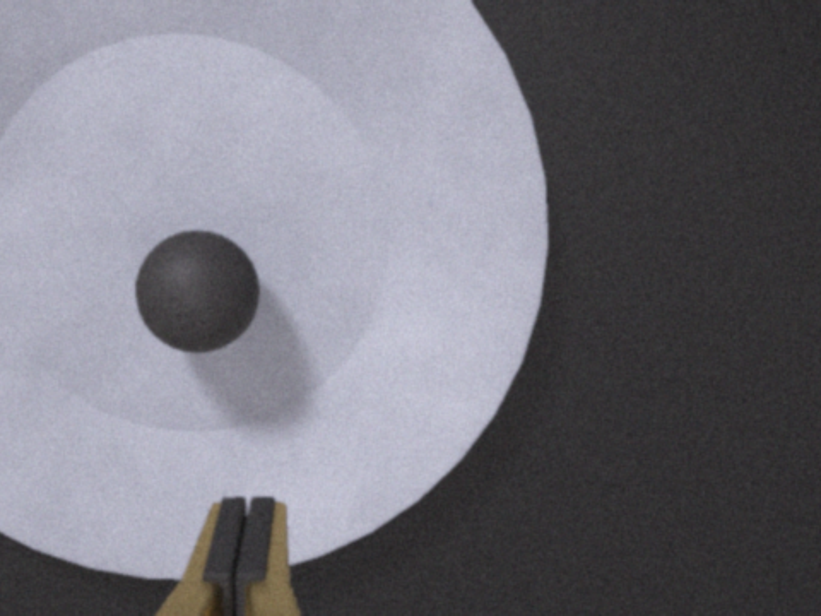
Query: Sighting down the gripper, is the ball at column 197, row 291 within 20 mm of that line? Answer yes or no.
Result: No.
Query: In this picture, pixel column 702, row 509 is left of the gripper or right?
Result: right
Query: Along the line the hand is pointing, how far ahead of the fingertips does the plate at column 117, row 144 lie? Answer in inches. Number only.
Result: 4.9
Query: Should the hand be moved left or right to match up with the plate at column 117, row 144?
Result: left
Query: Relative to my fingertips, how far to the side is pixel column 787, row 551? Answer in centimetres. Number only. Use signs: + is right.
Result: +20.6
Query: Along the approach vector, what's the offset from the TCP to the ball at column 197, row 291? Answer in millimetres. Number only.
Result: 86
